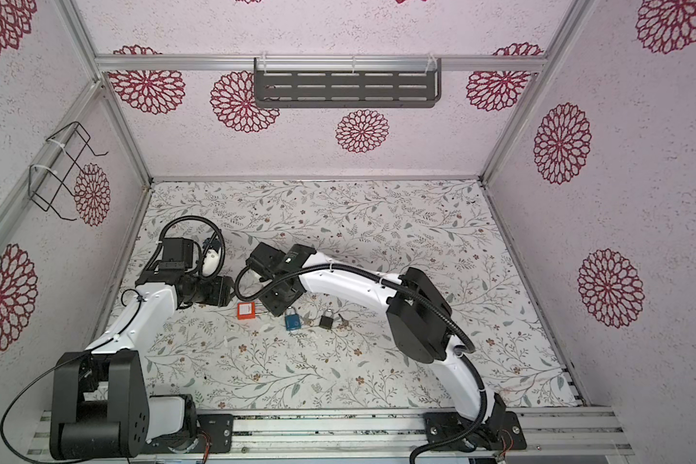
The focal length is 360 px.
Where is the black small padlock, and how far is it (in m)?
(327, 323), 0.915 m
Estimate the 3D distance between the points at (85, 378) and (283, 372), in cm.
47.6
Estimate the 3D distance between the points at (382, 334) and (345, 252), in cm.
25.7
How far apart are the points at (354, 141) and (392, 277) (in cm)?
69.7
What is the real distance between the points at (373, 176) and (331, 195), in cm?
18.6
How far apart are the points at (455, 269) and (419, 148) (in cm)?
41.9
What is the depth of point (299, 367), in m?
0.847
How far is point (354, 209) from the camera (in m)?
1.162
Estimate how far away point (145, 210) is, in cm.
116.6
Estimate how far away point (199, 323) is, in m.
0.912
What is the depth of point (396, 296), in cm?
54.7
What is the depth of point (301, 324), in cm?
91.1
